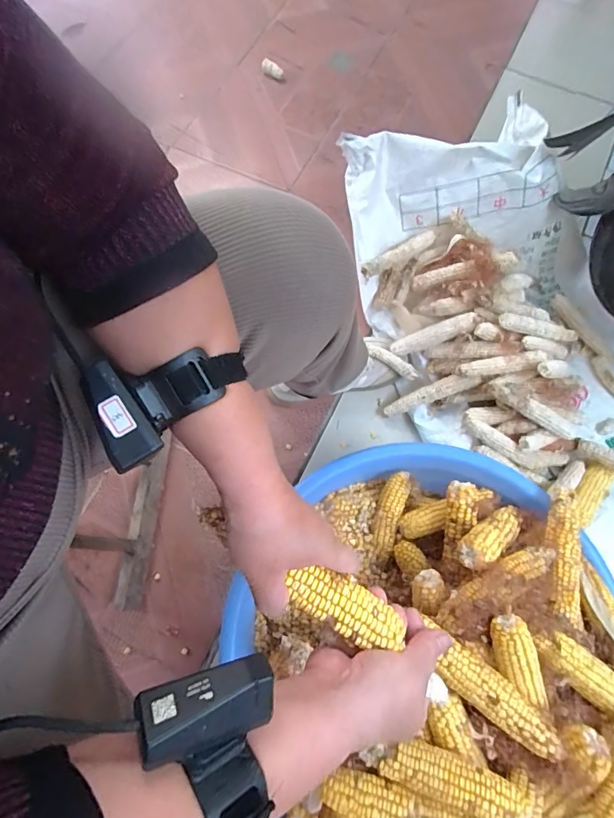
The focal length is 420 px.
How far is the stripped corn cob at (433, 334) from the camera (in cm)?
72.3
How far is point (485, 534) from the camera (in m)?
0.50
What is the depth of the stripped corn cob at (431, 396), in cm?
73.6
